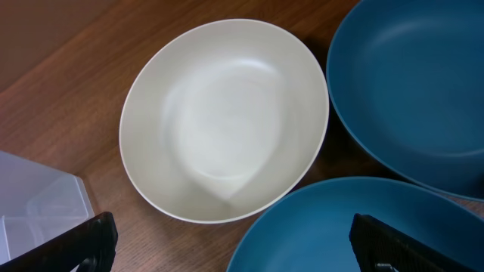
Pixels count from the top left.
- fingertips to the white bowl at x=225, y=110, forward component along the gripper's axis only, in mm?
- 192 millimetres forward.
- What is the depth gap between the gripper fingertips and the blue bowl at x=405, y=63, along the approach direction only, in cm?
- 18.1 centimetres from the fingertips.
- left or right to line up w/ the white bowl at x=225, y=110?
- The white bowl at x=225, y=110? left.
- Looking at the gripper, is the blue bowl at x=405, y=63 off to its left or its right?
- I'd say right.
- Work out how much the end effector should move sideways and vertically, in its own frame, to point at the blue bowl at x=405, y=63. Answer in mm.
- Move the gripper 165 millimetres right and 35 millimetres up.
